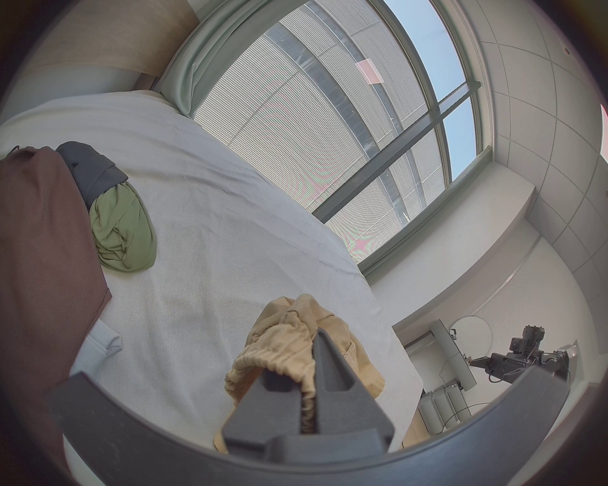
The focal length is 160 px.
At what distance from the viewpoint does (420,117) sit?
1.139 meters

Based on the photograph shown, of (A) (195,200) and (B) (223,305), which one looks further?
(A) (195,200)

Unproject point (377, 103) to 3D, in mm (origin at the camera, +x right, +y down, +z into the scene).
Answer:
(607, -1141, 1020)

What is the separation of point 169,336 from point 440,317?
2747 millimetres

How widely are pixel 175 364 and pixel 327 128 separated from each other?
4.682 ft

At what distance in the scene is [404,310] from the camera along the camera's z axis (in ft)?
5.271

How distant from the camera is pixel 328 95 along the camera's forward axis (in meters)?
0.911

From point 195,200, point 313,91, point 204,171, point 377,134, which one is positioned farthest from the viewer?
point 377,134

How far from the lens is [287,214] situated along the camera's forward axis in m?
0.851

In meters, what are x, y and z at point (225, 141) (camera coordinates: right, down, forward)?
(-0.520, -0.682, 0.928)

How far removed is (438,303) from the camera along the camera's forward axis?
1.803 meters

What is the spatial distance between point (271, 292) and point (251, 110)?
111.3cm

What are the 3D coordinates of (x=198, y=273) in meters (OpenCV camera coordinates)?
(-0.179, 0.052, 0.248)

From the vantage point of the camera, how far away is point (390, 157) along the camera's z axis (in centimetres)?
122.9

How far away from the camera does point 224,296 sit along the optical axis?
0.856 feet

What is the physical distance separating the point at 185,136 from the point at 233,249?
56.6cm

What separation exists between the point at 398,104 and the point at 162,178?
1.753 metres

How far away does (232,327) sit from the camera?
23.3 centimetres

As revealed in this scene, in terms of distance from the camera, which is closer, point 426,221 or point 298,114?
point 298,114

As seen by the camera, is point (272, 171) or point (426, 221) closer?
point (272, 171)

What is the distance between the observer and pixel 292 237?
2.252 ft

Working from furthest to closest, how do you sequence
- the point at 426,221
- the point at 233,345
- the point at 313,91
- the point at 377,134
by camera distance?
1. the point at 426,221
2. the point at 377,134
3. the point at 313,91
4. the point at 233,345

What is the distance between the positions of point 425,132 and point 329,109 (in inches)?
37.06
